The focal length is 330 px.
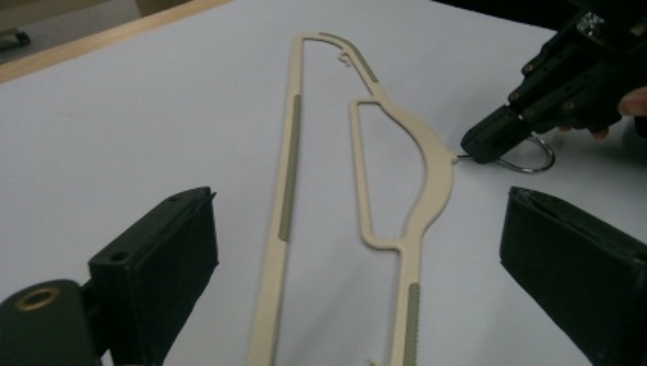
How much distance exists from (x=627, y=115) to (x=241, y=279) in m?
0.231

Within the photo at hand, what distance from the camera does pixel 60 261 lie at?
0.613ft

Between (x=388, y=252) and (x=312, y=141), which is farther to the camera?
(x=312, y=141)

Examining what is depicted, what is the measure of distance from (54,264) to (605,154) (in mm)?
378

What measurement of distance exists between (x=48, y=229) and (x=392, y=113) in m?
0.257

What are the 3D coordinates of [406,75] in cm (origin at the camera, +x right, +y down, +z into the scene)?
(8.1, -10.6, 32.6)

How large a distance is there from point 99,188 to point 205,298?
0.388ft

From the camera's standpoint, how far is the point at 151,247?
65 millimetres

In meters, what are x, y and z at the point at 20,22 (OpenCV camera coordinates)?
(-0.978, -0.520, 1.064)

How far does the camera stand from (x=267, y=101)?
11.57 inches

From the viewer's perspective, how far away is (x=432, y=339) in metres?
0.161

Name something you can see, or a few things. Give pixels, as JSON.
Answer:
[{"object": "cream plastic hanger", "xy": [428, 162]}]

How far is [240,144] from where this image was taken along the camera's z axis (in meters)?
0.255

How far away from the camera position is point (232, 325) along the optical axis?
16.4 centimetres

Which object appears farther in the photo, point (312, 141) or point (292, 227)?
point (312, 141)

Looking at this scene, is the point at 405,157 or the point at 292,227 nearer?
the point at 292,227

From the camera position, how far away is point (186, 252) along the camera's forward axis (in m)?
0.078

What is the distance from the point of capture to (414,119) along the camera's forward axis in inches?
10.83
